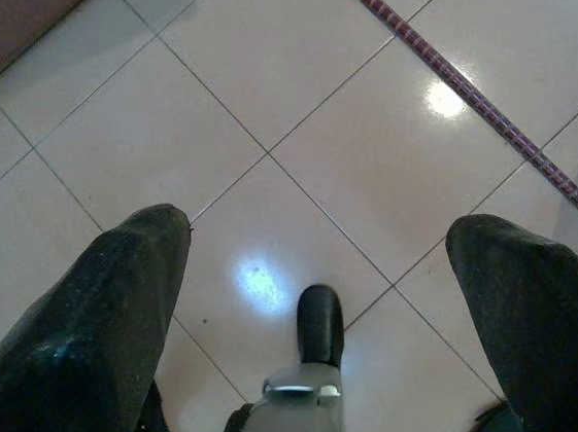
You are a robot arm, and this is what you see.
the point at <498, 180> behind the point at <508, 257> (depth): 556 millimeters
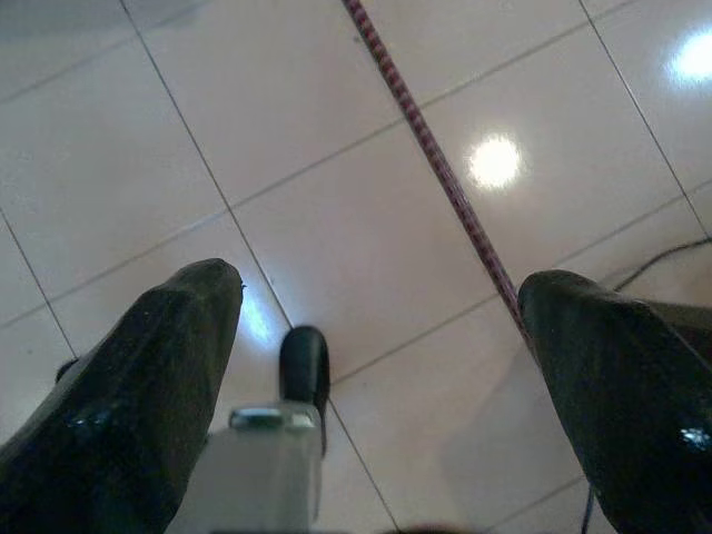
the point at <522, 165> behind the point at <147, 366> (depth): 581 millimeters
